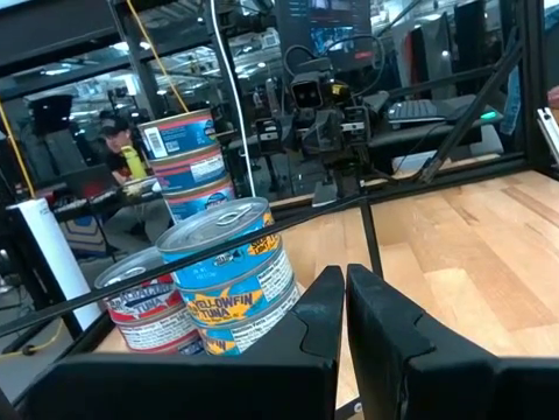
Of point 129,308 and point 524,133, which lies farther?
point 524,133

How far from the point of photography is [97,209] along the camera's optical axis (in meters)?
2.287

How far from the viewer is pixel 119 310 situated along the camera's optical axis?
30.8cm

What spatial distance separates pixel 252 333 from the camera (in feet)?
0.870

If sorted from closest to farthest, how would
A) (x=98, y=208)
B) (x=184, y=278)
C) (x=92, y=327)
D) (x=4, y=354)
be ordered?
(x=184, y=278) → (x=92, y=327) → (x=98, y=208) → (x=4, y=354)

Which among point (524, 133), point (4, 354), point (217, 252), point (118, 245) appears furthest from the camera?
point (118, 245)

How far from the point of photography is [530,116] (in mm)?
649

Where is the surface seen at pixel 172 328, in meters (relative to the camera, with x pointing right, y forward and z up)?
(-0.086, 0.314, -0.096)

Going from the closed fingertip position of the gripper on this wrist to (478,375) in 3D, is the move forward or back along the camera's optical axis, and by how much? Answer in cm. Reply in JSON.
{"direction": "back", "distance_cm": 7.0}

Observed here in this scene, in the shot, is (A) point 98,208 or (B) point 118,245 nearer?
(A) point 98,208

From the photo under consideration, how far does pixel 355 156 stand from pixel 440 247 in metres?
0.265

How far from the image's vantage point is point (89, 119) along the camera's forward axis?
9.561 ft

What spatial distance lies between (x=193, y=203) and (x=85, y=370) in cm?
42.0

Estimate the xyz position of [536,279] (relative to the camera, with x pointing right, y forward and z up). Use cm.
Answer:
(27.1, 37.2, -7.3)

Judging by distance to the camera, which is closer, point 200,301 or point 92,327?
point 200,301

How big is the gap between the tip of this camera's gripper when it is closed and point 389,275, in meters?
0.381

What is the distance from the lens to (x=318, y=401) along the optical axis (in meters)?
0.035

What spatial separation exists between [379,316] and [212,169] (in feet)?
1.314

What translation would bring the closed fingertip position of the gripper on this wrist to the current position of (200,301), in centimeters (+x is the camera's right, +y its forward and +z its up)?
(-7.3, 15.5, -4.2)

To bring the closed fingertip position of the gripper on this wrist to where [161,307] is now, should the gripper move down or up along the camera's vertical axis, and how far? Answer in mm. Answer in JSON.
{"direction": "down", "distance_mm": 57}

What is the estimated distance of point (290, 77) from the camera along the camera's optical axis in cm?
61.3

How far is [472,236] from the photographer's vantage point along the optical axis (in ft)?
1.641

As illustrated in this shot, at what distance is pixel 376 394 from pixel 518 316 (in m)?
0.333

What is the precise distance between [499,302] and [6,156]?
2553mm

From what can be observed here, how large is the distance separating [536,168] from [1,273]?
14.026 ft

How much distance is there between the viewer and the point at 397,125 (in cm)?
106.0

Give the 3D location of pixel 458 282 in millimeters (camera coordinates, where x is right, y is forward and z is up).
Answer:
(201, 406, -82)
